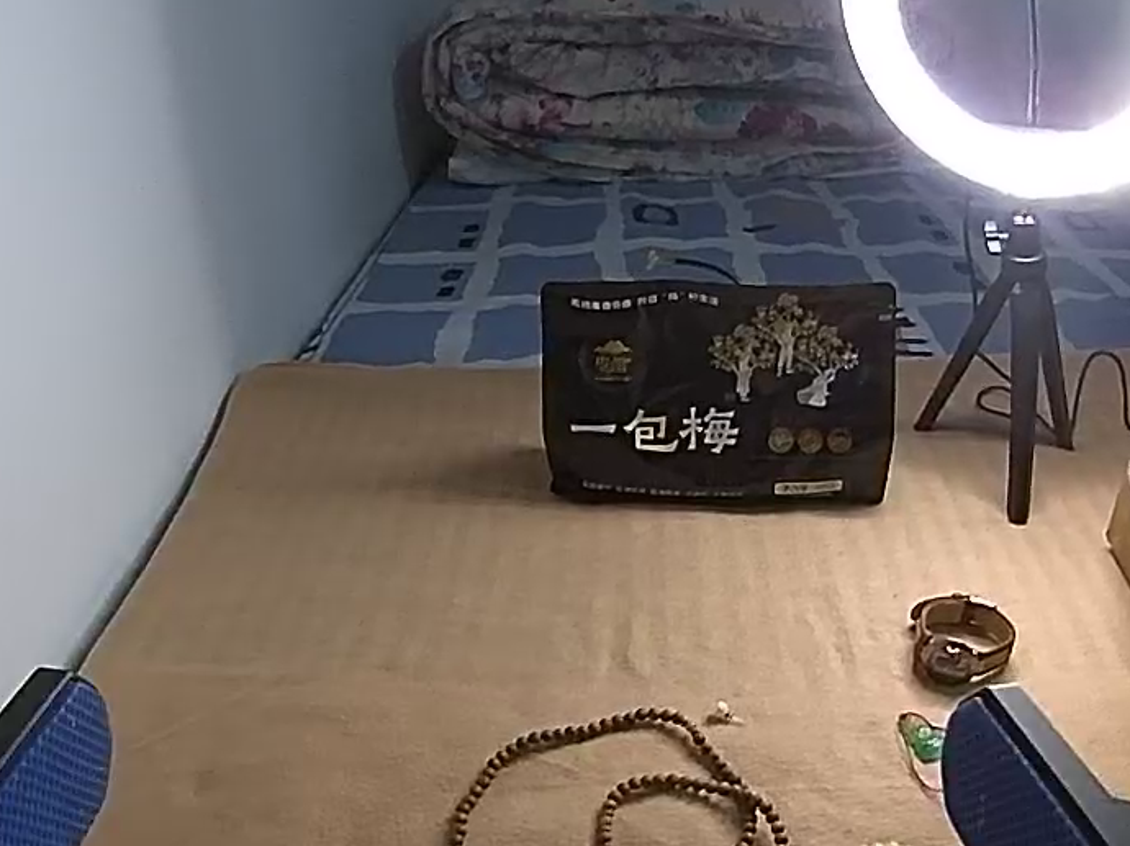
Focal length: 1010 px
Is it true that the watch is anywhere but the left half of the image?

yes

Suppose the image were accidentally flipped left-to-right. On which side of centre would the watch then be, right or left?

left

